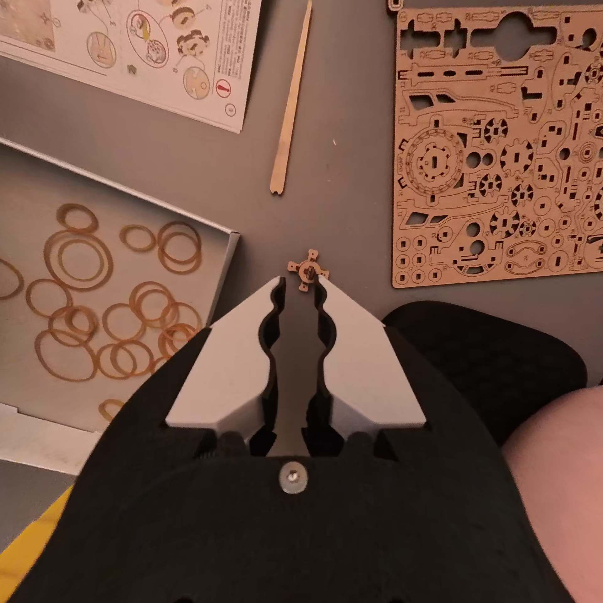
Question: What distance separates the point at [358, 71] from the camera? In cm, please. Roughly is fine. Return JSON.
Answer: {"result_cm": 16}

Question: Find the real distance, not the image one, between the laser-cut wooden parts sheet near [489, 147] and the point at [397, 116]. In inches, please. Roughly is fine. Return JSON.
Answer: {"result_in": 3}

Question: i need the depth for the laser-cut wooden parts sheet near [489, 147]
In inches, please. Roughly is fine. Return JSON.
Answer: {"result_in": 7}

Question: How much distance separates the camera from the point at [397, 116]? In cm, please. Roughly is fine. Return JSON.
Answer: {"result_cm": 16}

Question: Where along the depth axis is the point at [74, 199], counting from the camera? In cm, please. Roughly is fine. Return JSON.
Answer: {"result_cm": 16}

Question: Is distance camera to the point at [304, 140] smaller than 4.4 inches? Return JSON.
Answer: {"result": false}

